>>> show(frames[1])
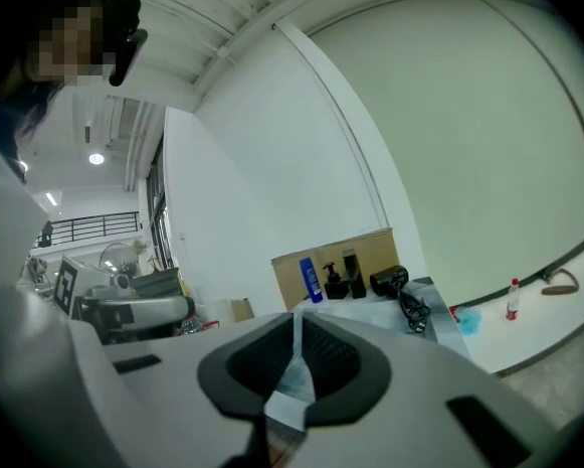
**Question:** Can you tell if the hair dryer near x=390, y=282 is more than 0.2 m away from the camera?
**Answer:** yep

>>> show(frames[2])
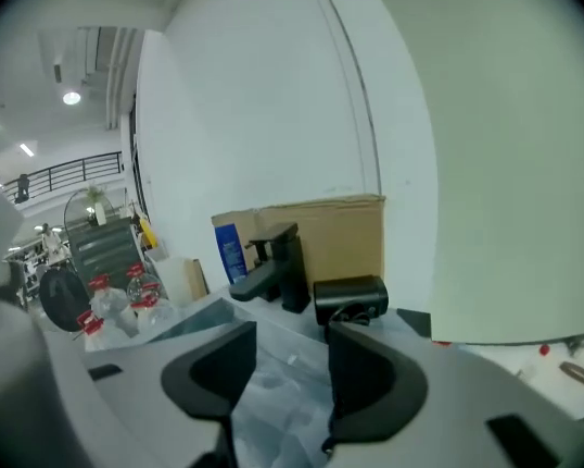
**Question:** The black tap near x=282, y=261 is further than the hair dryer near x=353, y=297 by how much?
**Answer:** 0.053 m

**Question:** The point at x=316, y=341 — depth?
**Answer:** 0.227 m

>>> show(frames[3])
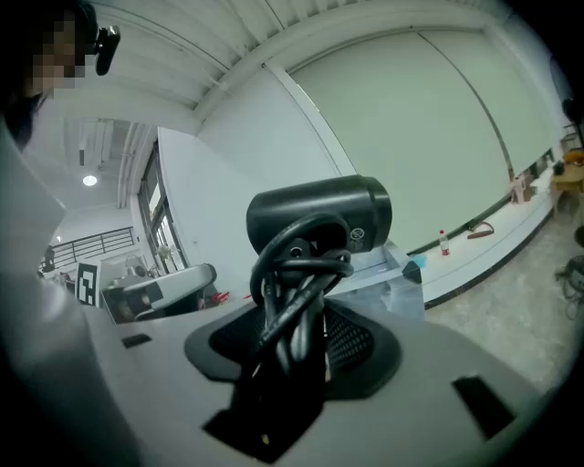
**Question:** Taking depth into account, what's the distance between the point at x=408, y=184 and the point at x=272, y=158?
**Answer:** 1.088 m

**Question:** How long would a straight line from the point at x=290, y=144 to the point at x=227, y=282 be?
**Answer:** 1.641 m

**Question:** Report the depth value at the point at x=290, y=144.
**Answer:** 0.955 m

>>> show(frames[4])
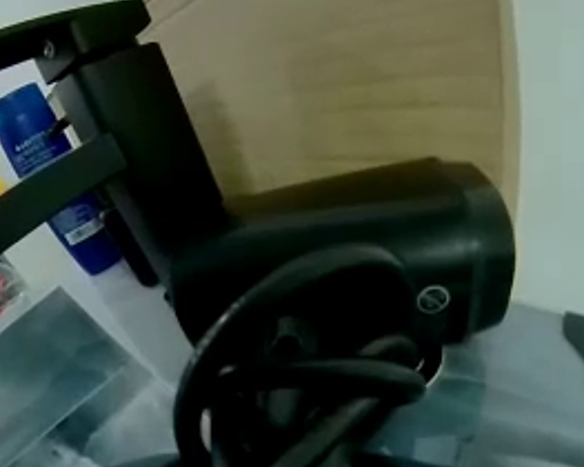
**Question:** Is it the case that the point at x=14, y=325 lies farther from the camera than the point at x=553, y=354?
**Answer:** yep

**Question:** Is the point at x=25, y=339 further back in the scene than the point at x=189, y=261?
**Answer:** yep

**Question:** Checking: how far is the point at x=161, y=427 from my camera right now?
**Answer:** 0.275 m

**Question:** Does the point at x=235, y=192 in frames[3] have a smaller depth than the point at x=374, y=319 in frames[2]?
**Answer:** nope

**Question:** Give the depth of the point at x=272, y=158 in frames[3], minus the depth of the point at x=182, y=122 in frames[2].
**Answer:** 0.395 m

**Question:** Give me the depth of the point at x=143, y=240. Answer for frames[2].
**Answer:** 1.693 m

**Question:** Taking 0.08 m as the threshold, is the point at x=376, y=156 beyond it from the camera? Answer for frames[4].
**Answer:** yep

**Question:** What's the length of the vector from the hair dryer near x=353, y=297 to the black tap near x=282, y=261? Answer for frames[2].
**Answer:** 0.130 m

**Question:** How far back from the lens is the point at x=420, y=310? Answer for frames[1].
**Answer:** 0.282 m

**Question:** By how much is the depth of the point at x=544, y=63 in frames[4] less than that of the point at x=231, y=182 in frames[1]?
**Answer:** 0.856 m

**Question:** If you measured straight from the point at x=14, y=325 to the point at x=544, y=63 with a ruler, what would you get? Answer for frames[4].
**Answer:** 0.437 m

